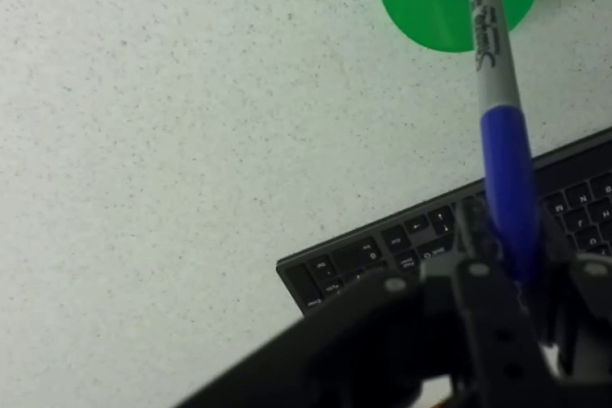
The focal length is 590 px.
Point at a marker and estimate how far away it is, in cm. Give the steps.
Position in the image: (505, 132)
Edges: (481, 116), (520, 111)
Span in the image = √((520 − 481)² + (116 − 111)²) = 39 px
Physical span ≈ 1.1 cm
Distance = focal length × physical span ÷ span in the image = 590 × 1.1 ÷ 39 = 16.6 cm
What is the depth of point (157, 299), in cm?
45.8
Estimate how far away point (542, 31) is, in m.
0.376
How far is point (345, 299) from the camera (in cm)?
11.5
